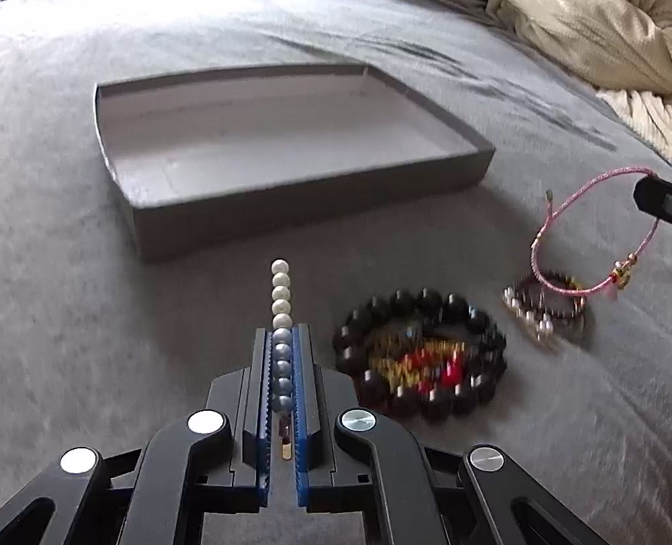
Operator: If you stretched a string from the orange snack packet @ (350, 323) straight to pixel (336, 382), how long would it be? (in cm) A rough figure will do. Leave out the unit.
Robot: no orange snack packet in this image
Operator: From where this photo was taken, how far away is the open grey box @ (285, 200)? (in cm) A rough figure will do. Leave out the unit.
Robot: 23
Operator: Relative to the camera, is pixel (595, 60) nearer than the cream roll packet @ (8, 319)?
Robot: can't see any cream roll packet
